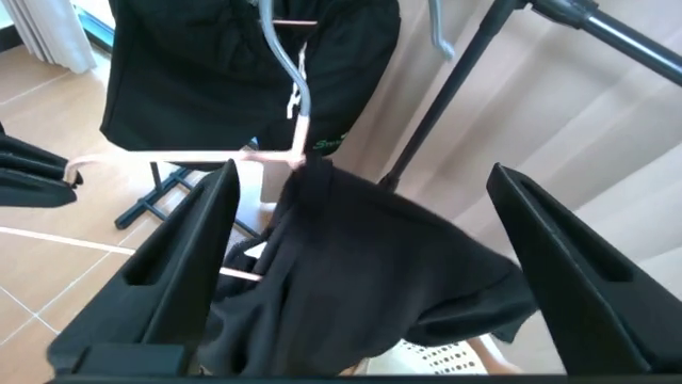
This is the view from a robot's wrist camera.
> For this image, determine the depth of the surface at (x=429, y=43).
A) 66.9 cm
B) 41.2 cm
A
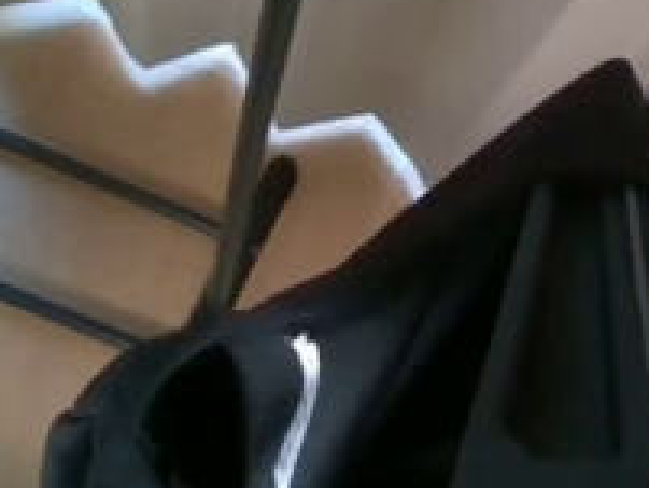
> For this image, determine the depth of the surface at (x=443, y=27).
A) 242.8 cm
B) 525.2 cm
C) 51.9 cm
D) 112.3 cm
D
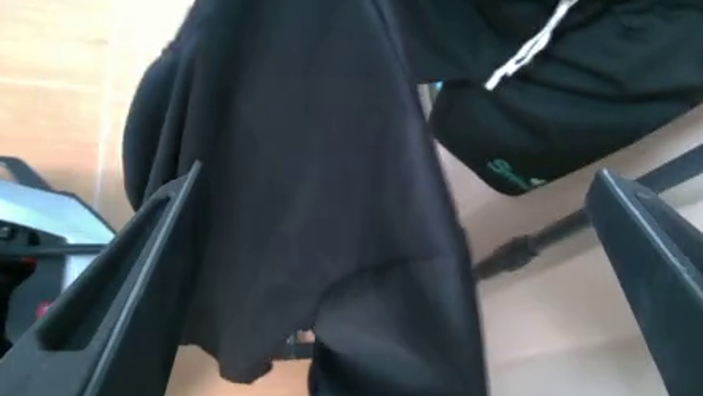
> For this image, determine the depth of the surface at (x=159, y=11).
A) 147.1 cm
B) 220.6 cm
A
